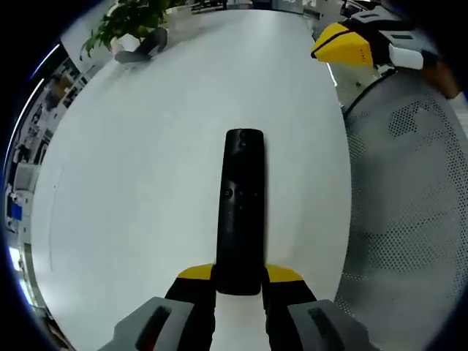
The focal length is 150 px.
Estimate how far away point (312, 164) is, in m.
0.15
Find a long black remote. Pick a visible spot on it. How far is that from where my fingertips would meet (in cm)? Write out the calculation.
Where the fingertips would meet: at (238, 247), depth ≈ 12.4 cm
Long black remote: at (239, 266), depth ≈ 10.5 cm
Forward = object depth - fingertip depth = 10.5 - 12.4 = -1.9 cm
Right of the fingertips ≈ 0.1 cm
Down from the fingertips ≈ 0.9 cm
Total distance = √(forward² + right² + down²) = √((-1.9)² + 0.1² + 0.9²) = 2.1 cm
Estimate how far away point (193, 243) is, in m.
0.13
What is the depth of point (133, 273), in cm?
12.3
